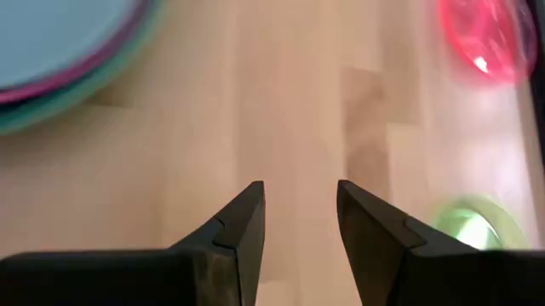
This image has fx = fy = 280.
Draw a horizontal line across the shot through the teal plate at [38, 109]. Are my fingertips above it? No.
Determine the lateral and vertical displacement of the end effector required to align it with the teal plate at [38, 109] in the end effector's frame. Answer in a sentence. You'd move 0.120 metres to the left and 0.031 metres up.
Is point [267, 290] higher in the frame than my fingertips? No.
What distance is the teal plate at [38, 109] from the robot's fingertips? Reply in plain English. Distance from the fingertips to the teal plate at [38, 109]: 0.128 metres.
